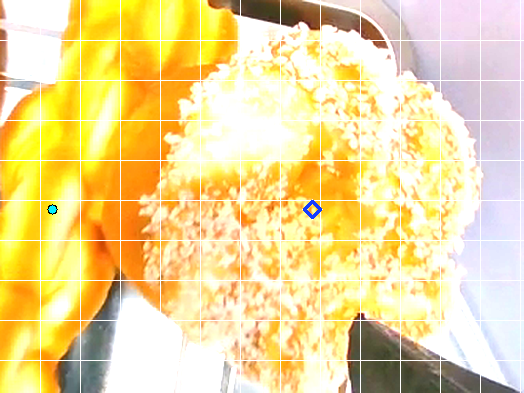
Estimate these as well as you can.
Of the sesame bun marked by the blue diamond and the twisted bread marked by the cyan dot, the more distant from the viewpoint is the twisted bread.
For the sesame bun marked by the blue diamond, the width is 12.1 centimetres.
